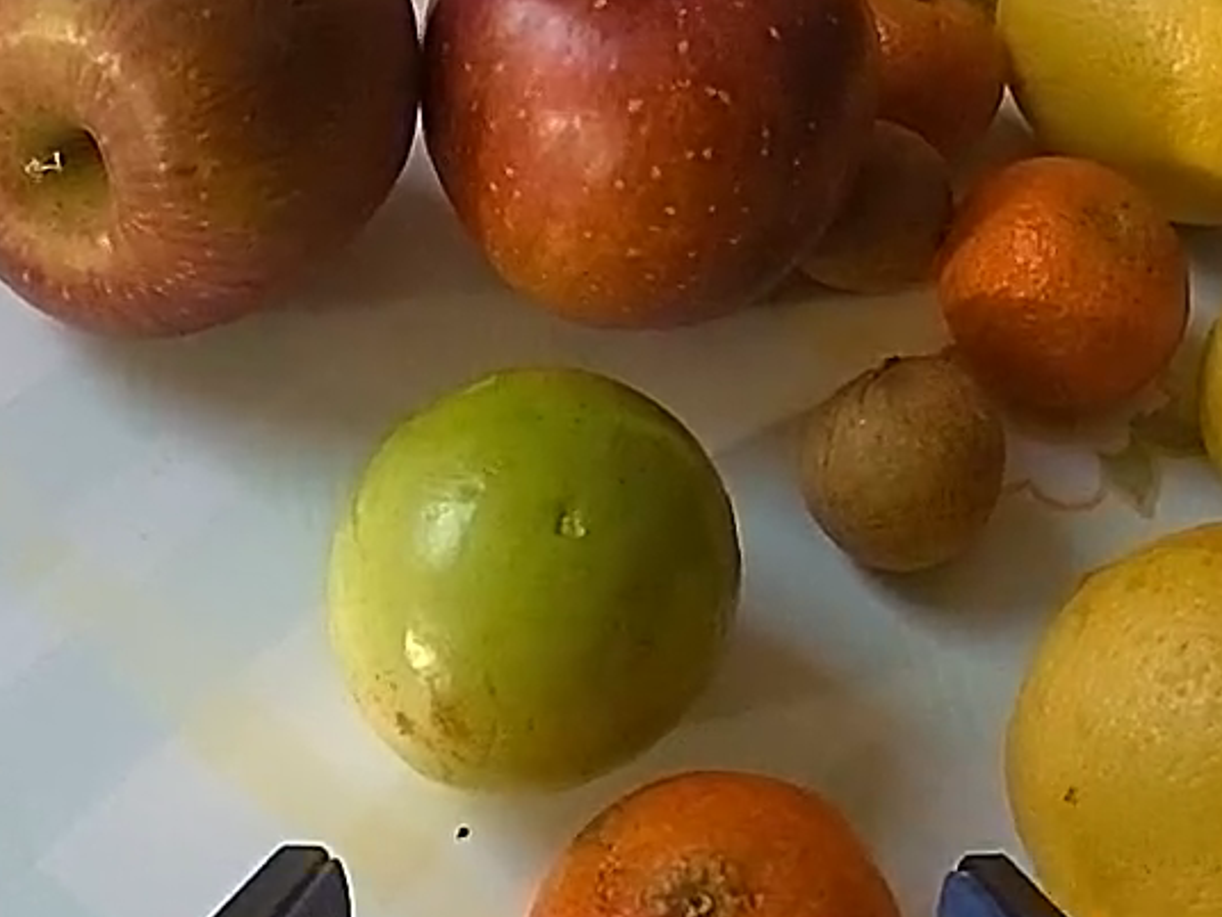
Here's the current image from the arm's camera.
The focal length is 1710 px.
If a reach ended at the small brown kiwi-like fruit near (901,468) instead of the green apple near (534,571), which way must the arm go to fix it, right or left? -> left
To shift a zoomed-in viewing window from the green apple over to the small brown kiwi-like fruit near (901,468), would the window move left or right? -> right
